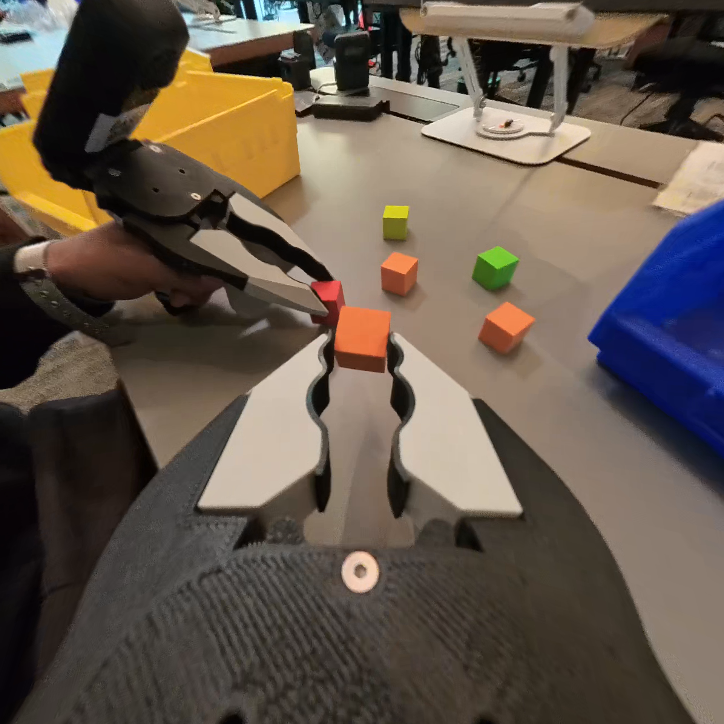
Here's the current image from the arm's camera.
How far back from the lens is the surface at (631, 125), in cm? Round it. Don't use digits. Answer: two hundred six centimetres
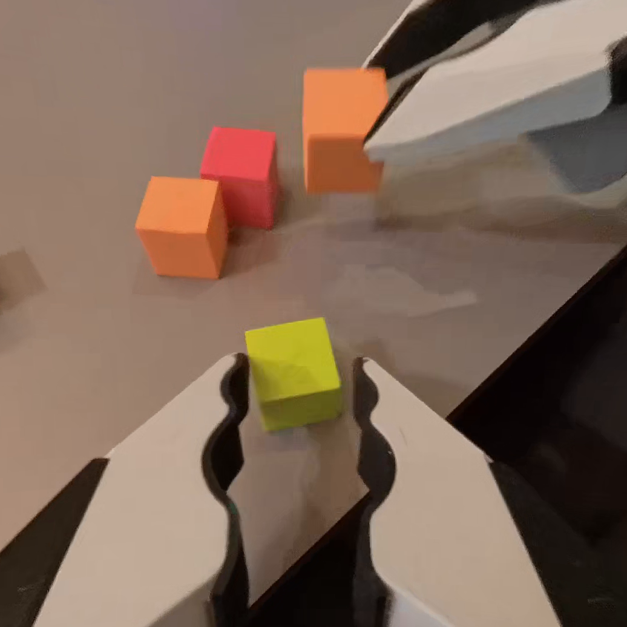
How far back from the lens is the surface at (557, 620), in cm? Round it. Don't use digits. Answer: six centimetres
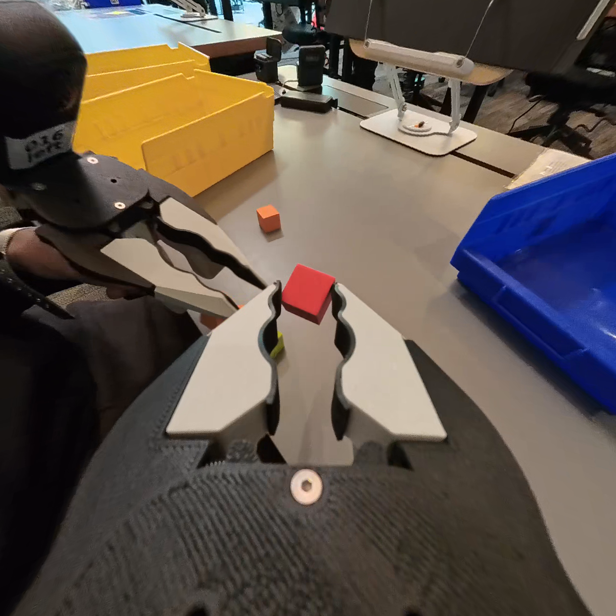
How far back from the lens is the surface at (353, 231), in cm? Round it. Don't use digits. Answer: thirty-eight centimetres
